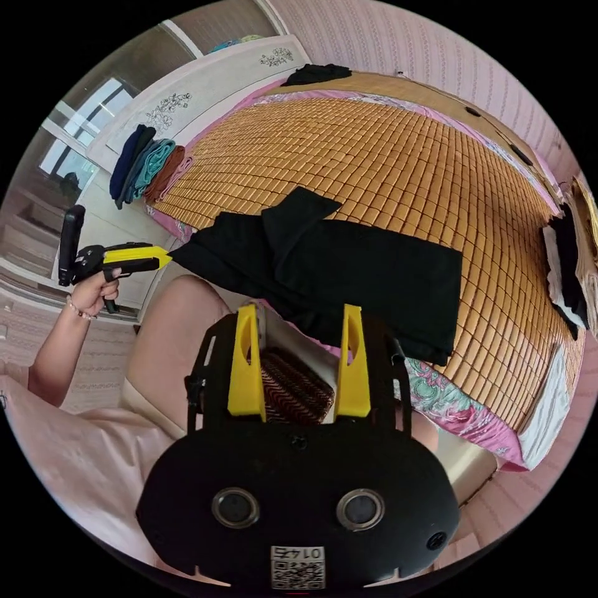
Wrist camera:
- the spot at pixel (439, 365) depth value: 23 cm
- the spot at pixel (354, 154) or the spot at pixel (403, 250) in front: The spot at pixel (403, 250)
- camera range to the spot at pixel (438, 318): 24 cm
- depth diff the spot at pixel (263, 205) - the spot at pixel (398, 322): 12 cm
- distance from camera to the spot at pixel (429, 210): 28 cm
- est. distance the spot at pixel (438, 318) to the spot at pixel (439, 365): 8 cm
